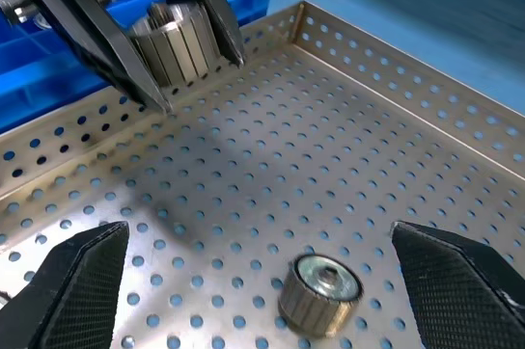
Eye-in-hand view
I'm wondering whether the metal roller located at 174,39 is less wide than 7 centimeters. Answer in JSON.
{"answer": true}

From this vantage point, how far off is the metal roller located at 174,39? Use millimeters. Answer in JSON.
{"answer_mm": 140}

